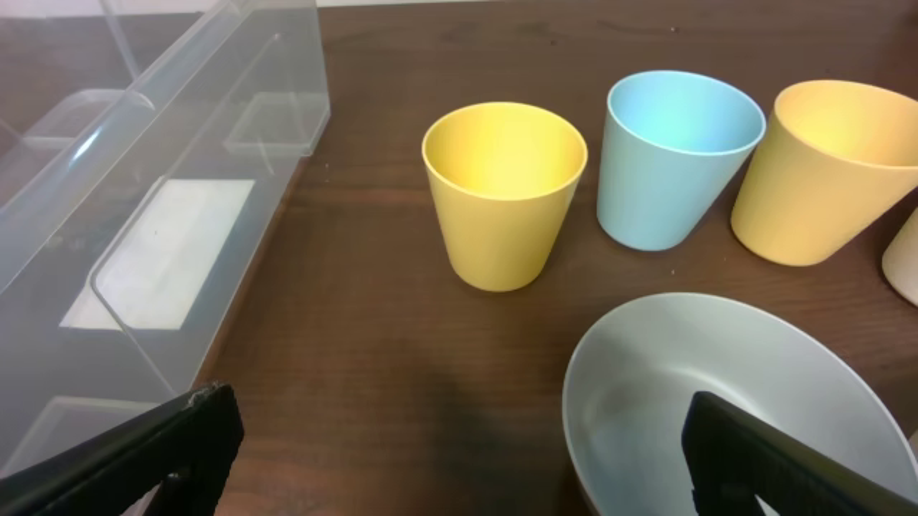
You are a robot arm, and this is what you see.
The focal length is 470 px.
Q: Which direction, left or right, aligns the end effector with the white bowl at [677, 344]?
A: Right
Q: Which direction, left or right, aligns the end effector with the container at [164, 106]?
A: Left
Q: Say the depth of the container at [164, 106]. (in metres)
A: 0.169 meters
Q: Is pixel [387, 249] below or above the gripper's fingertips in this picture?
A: Above
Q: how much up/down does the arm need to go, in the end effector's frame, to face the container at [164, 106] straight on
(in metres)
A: Up 0.051 meters
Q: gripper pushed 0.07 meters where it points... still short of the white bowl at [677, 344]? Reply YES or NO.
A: YES
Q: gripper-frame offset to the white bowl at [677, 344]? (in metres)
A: Right 0.104 meters, down 0.057 meters, forward 0.109 meters
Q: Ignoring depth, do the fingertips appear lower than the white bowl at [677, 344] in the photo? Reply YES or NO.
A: YES
